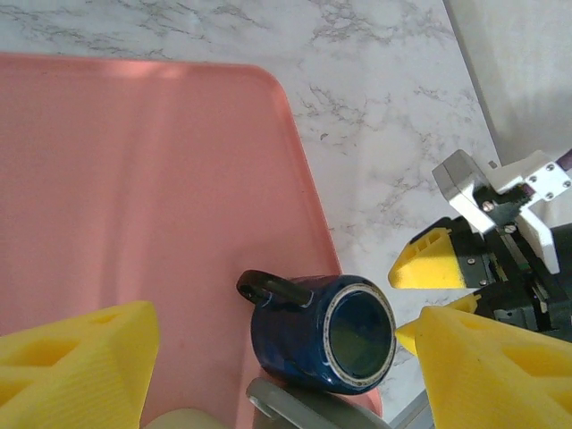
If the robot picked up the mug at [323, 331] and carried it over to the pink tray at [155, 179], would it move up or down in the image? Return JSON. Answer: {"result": "up"}
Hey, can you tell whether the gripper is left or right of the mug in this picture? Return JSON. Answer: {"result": "left"}
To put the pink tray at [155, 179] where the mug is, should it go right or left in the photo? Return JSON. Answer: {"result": "right"}
